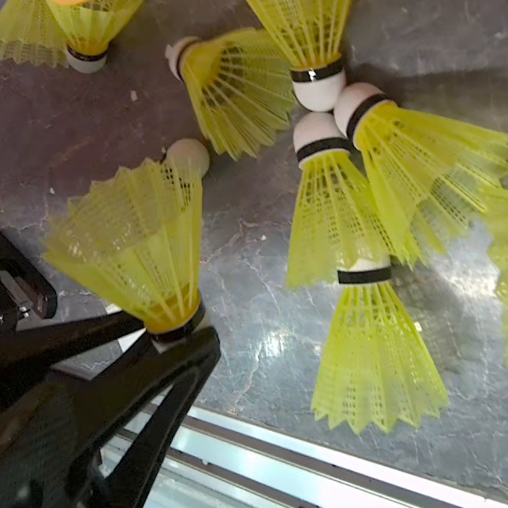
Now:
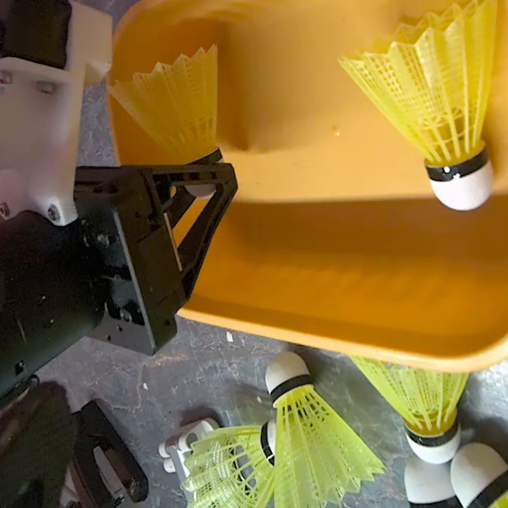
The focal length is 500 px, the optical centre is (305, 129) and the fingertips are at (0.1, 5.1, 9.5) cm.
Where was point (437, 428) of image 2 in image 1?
[320, 59]
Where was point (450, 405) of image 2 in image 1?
[331, 20]
